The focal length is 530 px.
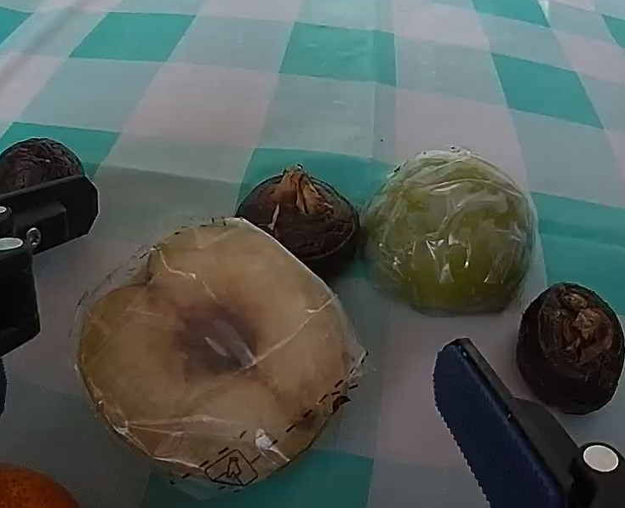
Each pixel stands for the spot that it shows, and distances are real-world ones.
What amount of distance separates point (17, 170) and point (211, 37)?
147 mm

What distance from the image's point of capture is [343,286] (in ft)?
0.539

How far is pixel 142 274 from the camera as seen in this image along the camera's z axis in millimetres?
121

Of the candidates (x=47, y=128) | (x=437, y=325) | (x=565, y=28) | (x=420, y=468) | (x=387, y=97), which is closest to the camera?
(x=420, y=468)

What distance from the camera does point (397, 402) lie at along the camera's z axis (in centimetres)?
14.2

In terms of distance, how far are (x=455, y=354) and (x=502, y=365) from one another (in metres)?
0.053

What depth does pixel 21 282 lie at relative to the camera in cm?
8.2

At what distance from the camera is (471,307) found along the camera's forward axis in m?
0.153

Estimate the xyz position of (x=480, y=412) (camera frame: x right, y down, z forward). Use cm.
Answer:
(3.3, 3.0, 9.4)

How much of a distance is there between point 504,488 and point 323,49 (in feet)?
0.742

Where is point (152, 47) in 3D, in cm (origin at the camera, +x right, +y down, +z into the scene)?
(-8.1, -10.7, 24.8)

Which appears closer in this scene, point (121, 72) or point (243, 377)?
point (243, 377)

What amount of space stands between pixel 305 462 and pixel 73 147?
15.2cm

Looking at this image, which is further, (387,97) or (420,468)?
(387,97)

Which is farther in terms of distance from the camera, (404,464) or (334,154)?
(334,154)

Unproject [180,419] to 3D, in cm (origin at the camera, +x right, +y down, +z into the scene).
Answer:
(-2.7, 3.6, 10.6)

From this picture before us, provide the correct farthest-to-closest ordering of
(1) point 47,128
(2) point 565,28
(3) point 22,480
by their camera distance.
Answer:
(2) point 565,28 → (1) point 47,128 → (3) point 22,480

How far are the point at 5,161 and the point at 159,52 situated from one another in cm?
12.3

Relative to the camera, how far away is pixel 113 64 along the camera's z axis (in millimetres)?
236

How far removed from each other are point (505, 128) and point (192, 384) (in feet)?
0.600

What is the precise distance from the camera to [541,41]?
289mm

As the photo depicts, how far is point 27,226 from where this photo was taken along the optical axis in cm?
11.6

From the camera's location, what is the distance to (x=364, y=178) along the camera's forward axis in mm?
195
